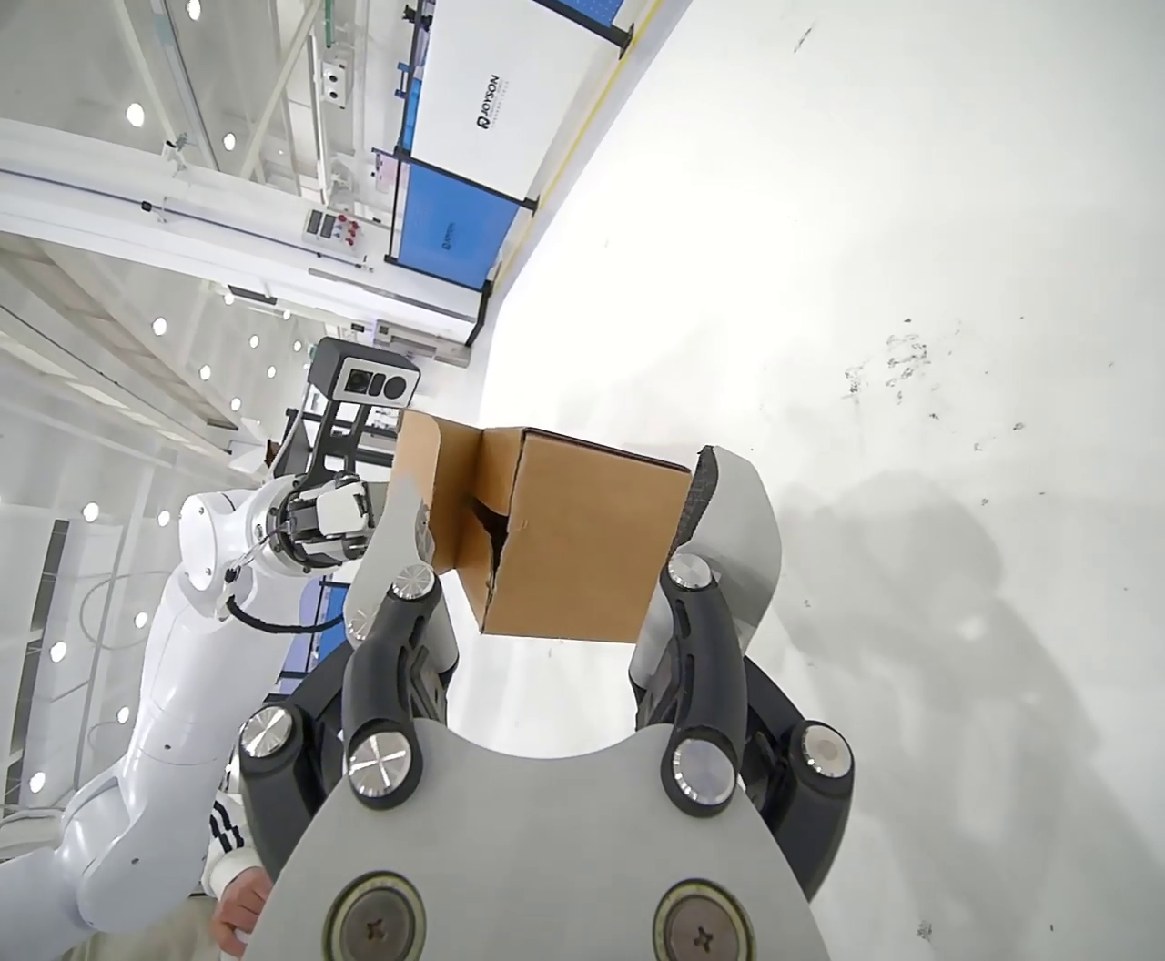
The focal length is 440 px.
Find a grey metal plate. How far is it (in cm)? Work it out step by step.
Location: (560, 859)
Edges: (301, 841), (773, 841)
Size in pixels = 773 − 301 = 472 px
Actual size ≈ 5.6 cm
Depth = focal length × actual size ÷ size in pixels = 440 × 5.6 ÷ 472 = 5.2 cm
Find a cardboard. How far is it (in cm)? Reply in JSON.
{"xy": [556, 531], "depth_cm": 15.6}
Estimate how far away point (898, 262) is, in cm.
12.0
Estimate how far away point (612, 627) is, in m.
0.168
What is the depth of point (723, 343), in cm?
19.0
